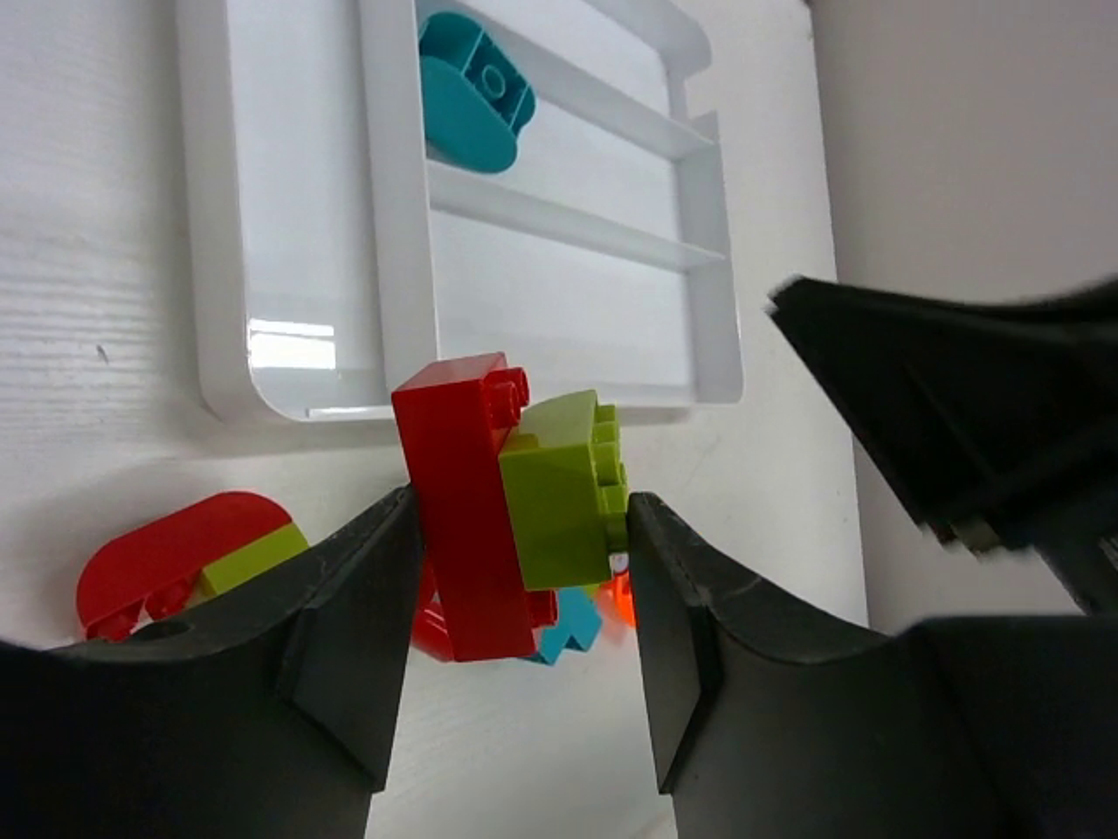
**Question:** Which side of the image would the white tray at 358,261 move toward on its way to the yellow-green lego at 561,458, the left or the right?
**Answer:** Right.

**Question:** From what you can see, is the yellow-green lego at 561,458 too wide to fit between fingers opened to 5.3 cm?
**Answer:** No.

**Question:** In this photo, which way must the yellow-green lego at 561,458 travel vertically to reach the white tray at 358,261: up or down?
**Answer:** Up.

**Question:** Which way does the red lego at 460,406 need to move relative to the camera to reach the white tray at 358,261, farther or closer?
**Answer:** Farther.

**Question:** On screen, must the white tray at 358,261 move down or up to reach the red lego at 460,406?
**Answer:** Down.

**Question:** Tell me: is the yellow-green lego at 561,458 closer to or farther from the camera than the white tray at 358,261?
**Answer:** Closer.

